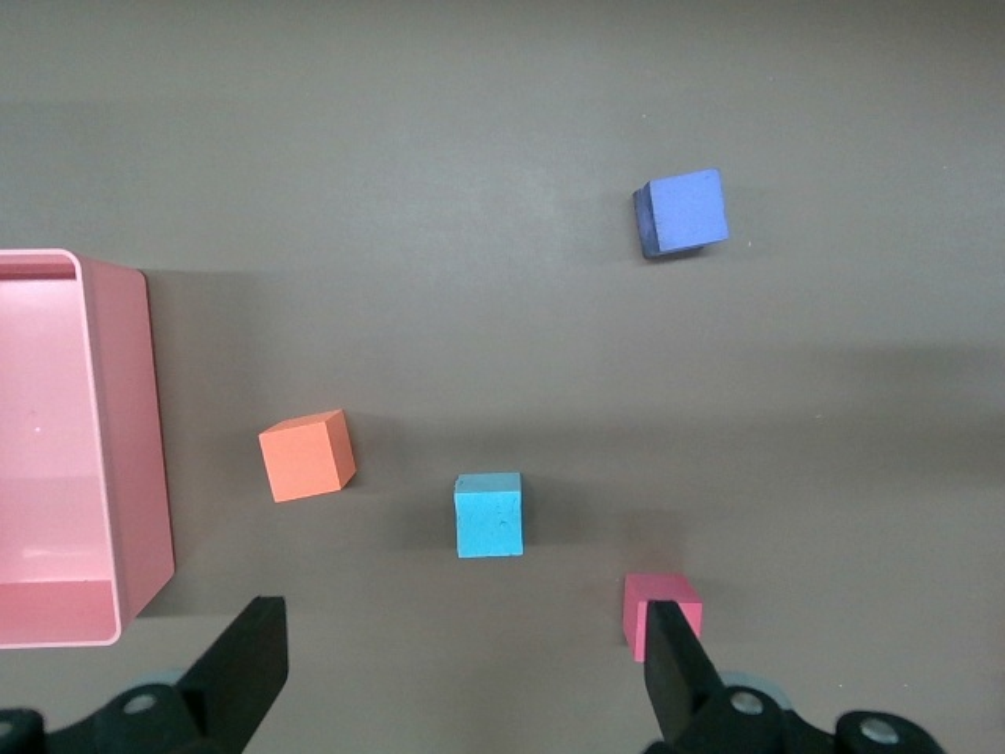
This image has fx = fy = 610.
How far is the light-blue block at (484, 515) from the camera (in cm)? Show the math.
Actual span: about 5.6 cm
Opposite edges: (456, 516), (521, 514)
Apparent span = sqrt((521 - 456)^2 + (516 - 514)^2) = 65 px
Distance from the camera = focal length * actual span / apparent span = 610 * 5.6 / 65 = 52.6 cm
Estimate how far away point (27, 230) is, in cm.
54.8
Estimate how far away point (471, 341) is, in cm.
56.9
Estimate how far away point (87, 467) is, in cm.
57.3
